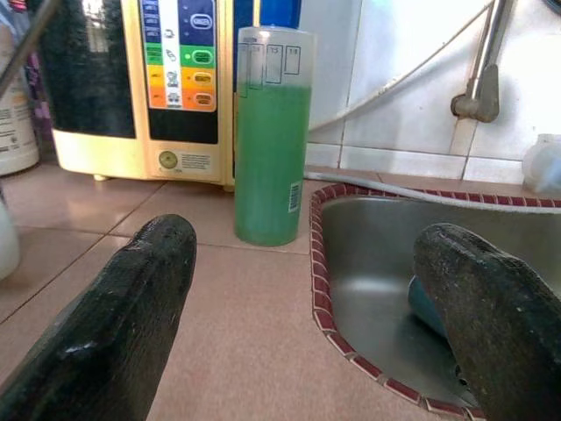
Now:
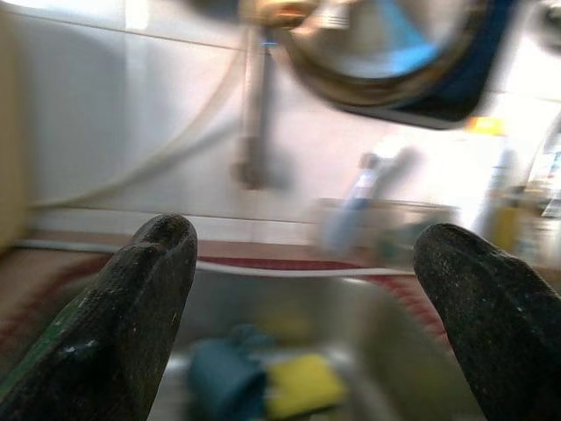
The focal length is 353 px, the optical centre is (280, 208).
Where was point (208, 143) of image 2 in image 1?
[429, 75]
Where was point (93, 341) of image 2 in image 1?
on the gripper
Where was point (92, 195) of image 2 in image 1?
[314, 130]
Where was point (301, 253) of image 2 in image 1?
[518, 191]
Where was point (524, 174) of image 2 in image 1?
out of view
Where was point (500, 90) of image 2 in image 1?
out of view
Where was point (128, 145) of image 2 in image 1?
[352, 79]
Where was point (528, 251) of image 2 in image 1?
out of view
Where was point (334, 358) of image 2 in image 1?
hidden
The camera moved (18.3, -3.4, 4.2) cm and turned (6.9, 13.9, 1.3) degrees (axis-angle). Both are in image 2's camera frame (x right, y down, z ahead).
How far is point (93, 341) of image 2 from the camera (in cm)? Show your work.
Same point in image 1: it moves with the camera, so can't triangulate
Estimated depth ~ 5.6 cm
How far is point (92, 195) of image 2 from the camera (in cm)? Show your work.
Same point in image 1: (314, 130)
Lens distortion: small
With the camera's turn undone = (314, 130) rotated by (-6.9, -13.9, -1.3) degrees = (227, 174)
Shift in x = 227 - 92 = 135 px
Pixels from centre = 227 - 280 = -53 px
Depth = (focal length * move right - pixels from centre * move ahead) / shift = (353 * 18.3 - (-53) * 4.2) / 135 = (6459.9 - (-222.6)) / 135 = 6682.5 / 135 = 49.5 cm
